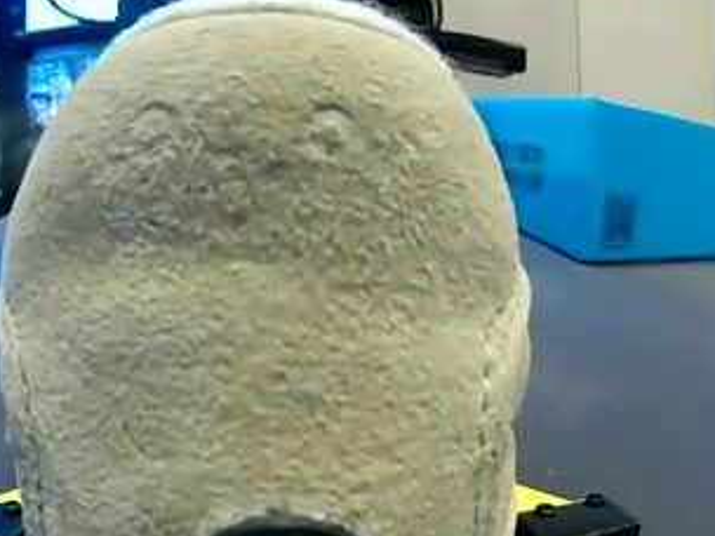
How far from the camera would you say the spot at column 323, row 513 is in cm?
Around 4.7 cm.
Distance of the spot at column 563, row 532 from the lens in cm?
Around 6.9 cm.
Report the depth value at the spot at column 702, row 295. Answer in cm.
Its depth is about 33.7 cm.
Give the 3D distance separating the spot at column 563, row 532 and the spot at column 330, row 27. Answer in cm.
Roughly 8.2 cm in a straight line.
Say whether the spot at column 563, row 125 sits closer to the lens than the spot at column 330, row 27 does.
No
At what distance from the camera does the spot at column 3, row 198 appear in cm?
Its depth is about 185.2 cm.
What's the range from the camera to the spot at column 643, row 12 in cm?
It's about 188.1 cm away.
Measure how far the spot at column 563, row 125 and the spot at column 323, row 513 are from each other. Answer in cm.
Around 43.9 cm, point to point.
